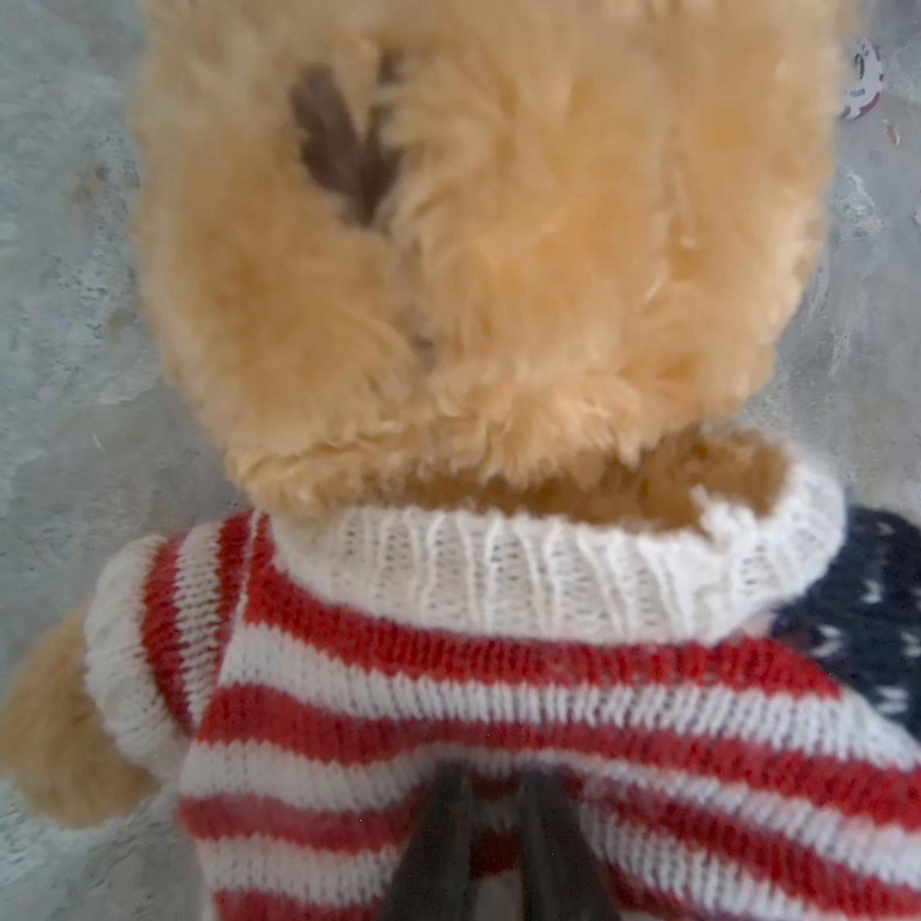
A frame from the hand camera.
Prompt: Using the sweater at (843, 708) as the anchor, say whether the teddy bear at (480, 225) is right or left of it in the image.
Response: Left

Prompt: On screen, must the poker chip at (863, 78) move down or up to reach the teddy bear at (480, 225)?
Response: Down

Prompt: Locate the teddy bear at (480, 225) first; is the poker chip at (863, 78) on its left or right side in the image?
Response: Right

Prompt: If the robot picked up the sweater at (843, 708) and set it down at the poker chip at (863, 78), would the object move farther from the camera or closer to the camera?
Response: Farther

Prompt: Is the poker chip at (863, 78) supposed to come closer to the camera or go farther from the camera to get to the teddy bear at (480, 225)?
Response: Closer

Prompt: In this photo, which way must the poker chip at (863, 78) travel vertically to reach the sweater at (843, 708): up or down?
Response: Down

